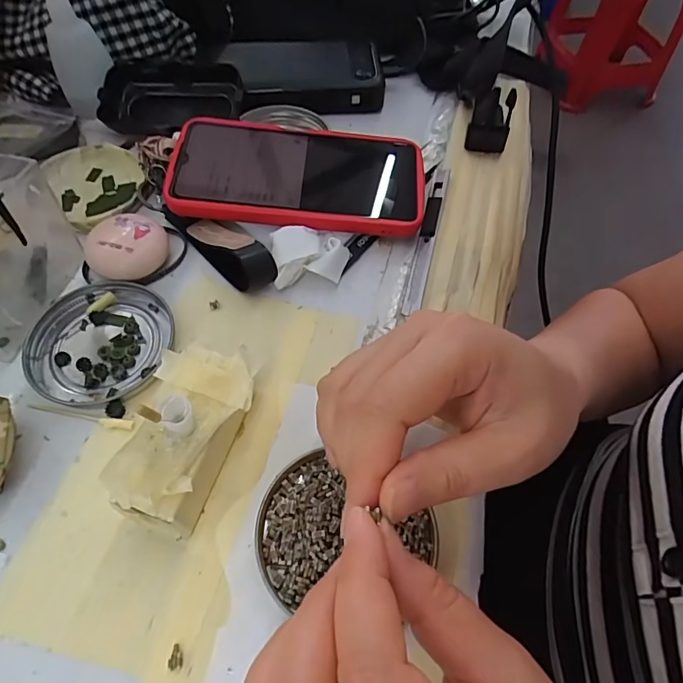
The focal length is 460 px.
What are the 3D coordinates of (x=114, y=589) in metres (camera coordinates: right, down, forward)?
(-0.098, 0.108, 0.198)

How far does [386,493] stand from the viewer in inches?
5.79

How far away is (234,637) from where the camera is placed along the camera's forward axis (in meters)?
0.192

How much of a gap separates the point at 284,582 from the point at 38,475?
0.437ft

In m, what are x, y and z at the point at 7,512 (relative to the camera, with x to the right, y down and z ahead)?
(-0.158, 0.081, 0.215)

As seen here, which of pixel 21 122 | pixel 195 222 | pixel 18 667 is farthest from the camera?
pixel 21 122

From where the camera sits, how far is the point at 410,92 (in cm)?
41.2

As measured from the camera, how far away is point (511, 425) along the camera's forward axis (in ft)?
0.562

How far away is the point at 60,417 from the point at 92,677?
0.120 m

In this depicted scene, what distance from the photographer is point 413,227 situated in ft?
0.991

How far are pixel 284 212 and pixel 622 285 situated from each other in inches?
10.25

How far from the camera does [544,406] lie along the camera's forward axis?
0.177 m

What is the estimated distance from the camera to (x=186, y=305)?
0.282 meters

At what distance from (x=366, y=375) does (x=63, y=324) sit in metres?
0.199

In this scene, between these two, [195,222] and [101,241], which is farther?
[195,222]

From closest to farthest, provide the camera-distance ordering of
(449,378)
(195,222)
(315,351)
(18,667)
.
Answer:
(449,378), (18,667), (315,351), (195,222)

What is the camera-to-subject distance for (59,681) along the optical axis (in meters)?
0.183

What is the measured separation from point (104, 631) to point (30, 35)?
423mm

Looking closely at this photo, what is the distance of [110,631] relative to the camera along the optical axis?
19.1 centimetres

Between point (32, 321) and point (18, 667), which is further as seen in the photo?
point (32, 321)

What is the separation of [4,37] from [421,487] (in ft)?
1.523

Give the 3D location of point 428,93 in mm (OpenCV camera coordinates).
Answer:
(77, -222, 416)
